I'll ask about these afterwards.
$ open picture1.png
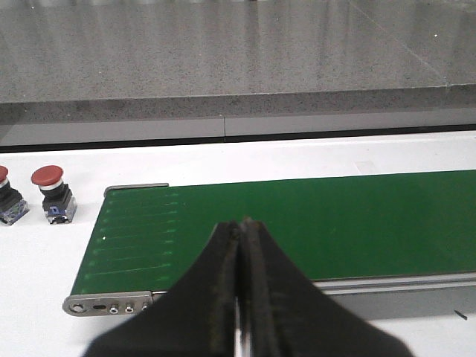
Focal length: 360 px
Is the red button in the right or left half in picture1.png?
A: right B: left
B: left
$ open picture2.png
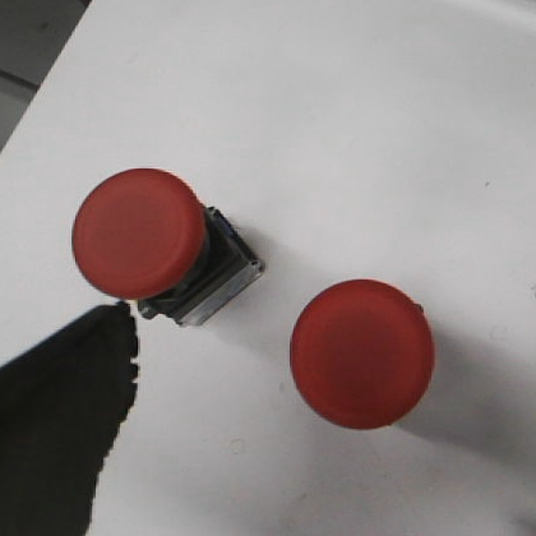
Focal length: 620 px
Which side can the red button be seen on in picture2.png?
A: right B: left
A: right
